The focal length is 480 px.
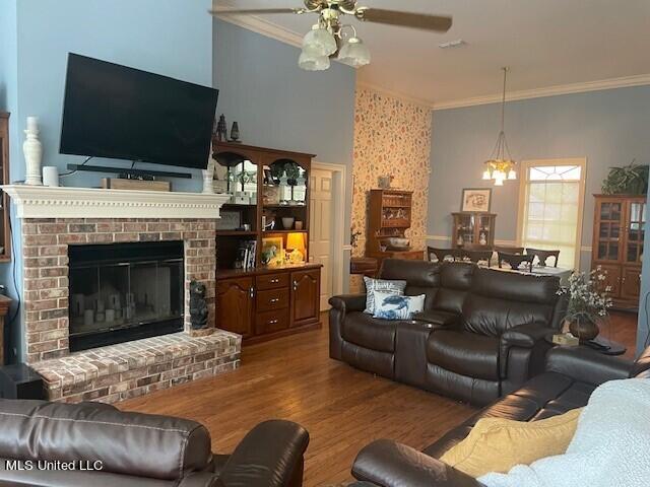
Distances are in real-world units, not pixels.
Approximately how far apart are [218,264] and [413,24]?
3.40 metres

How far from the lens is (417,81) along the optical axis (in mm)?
7664

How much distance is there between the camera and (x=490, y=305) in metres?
4.20

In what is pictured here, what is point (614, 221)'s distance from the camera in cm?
708

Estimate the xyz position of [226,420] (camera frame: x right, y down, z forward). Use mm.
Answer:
(-684, 1236, 3361)

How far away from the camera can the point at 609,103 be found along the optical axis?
737 cm

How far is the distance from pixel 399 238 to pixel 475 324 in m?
4.03

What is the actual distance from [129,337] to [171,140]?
1.74 metres

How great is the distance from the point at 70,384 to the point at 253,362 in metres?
1.67

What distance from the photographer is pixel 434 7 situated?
4.86 metres

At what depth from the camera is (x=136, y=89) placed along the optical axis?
3873mm

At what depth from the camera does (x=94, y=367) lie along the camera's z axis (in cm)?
352

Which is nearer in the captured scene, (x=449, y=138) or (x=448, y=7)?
(x=448, y=7)

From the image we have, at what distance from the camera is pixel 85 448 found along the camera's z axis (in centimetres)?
112

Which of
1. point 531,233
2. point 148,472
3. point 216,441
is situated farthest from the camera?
point 531,233

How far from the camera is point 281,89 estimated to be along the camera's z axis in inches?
227

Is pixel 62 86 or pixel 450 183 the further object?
pixel 450 183

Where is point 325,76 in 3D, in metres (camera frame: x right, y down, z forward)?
(0.01, -2.19, 6.31)

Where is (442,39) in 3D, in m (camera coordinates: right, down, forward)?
(1.39, -2.43, 5.73)

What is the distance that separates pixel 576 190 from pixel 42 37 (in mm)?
7481

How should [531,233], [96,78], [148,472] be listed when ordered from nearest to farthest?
[148,472] < [96,78] < [531,233]

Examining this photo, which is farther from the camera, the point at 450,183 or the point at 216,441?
the point at 450,183

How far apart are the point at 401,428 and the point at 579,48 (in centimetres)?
524
